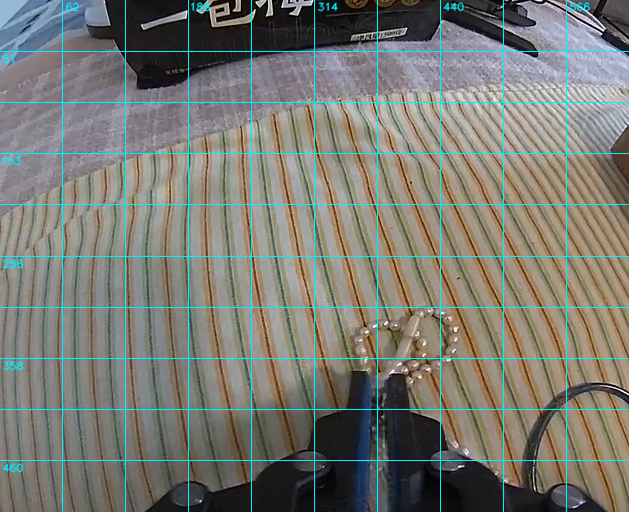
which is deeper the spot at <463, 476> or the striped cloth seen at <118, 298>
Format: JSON {"result": "striped cloth seen at <118, 298>"}
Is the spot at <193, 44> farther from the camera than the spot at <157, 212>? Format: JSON {"result": true}
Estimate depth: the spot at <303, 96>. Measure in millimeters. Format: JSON {"result_mm": 215}
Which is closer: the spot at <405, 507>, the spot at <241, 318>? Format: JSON {"result": "spot at <405, 507>"}
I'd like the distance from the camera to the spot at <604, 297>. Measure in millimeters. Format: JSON {"result_mm": 144}
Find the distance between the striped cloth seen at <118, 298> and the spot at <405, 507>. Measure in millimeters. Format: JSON {"result_mm": 135}
